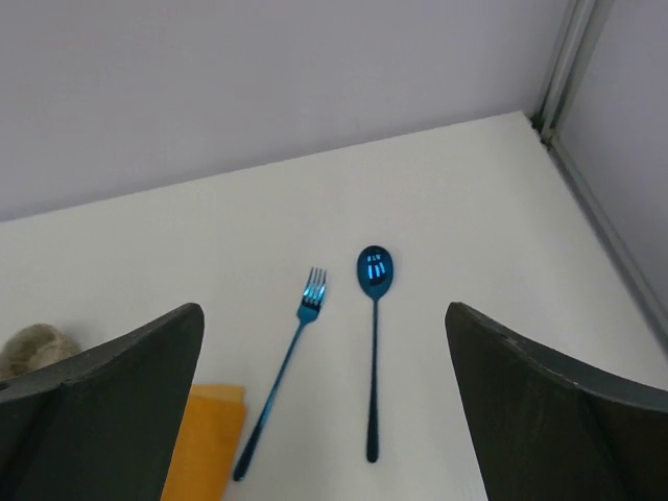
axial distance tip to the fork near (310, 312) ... 14.8 centimeters
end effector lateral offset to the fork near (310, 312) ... 2.0 centimeters to the left
